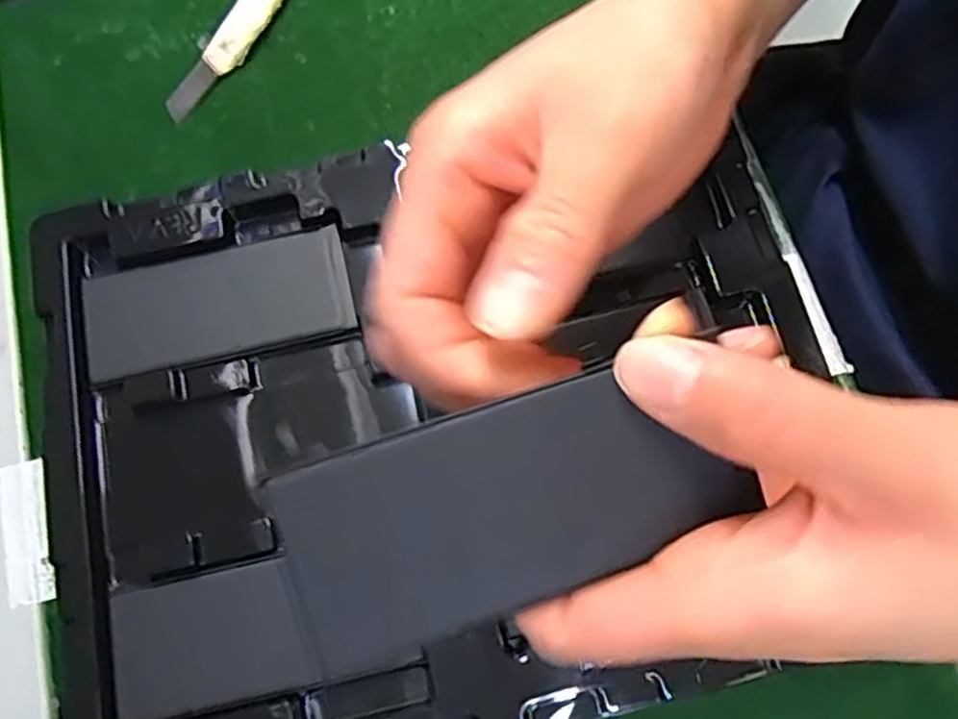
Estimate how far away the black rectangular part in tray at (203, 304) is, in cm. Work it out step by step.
Opposite edges: (85, 333), (348, 276)
Actual size ≈ 10.2 cm
Size in pixels = sqrt((348 - 85)^2 + (333 - 276)^2) = 269 px
Focal length ≈ 730 px
Distance = focal length * actual size / size in pixels = 730 * 10.2 / 269 = 27.7 cm
